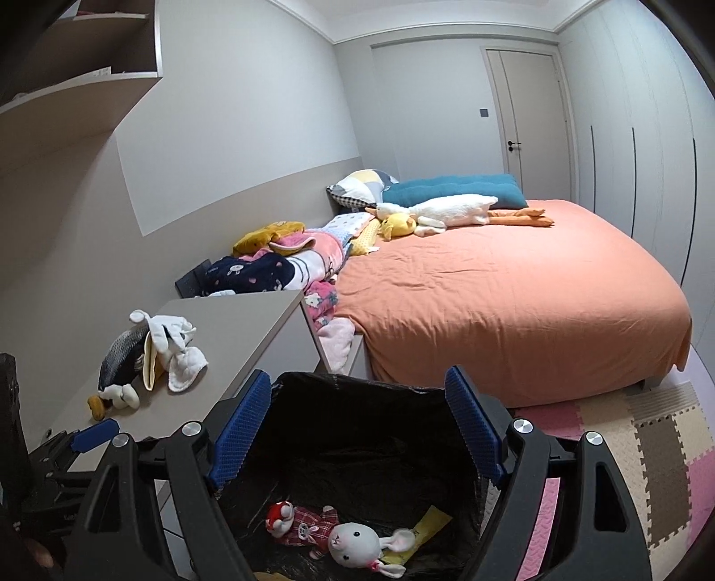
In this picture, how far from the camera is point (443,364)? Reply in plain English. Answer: Depth: 0.864 m.
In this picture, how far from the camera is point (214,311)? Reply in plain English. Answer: Depth: 0.551 m.
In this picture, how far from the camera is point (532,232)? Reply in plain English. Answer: Depth: 1.213 m.
